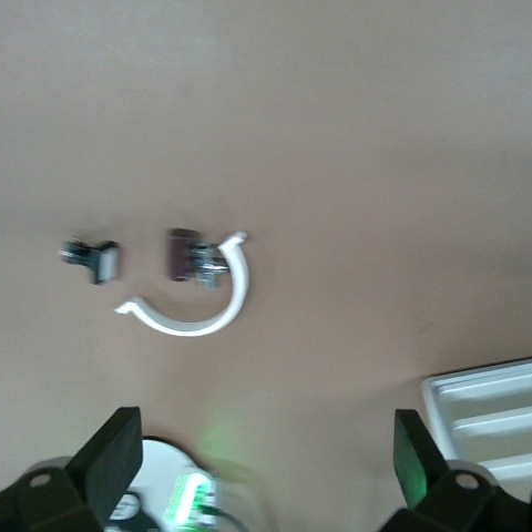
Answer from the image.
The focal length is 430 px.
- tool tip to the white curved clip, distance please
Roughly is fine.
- 445 mm
